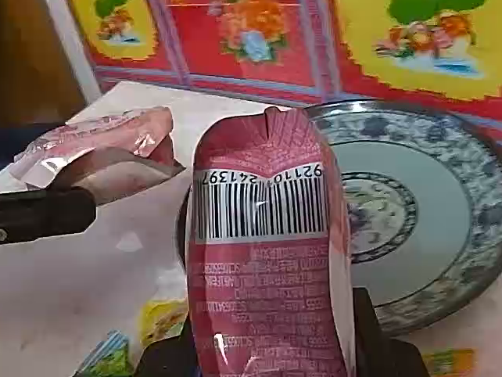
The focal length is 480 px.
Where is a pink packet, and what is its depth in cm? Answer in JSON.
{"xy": [268, 219], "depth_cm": 8.9}
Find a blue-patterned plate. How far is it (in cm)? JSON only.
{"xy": [433, 194], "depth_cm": 24.5}
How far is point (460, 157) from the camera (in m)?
0.256
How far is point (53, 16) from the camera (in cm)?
46.7
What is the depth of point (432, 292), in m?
0.194
